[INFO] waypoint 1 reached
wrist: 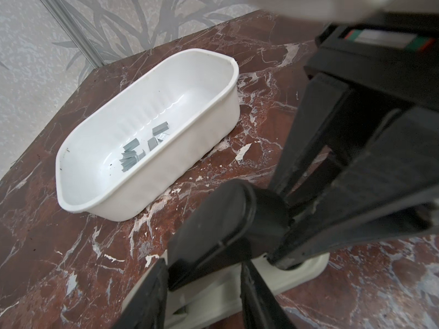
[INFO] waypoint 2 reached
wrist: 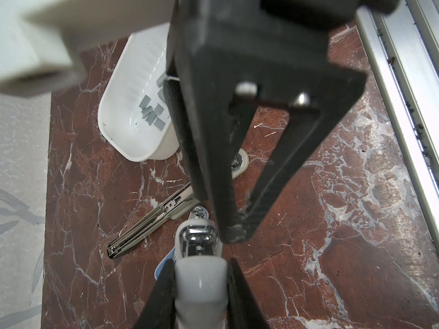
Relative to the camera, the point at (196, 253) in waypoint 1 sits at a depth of 3.2 inches.
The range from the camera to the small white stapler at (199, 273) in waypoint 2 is 3.1 inches.
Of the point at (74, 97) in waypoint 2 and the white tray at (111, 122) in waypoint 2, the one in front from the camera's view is the white tray at (111, 122) in waypoint 2.
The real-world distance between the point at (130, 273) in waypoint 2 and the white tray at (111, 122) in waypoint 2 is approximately 10.2 inches.
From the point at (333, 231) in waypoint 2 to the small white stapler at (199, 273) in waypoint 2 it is 7.9 inches.
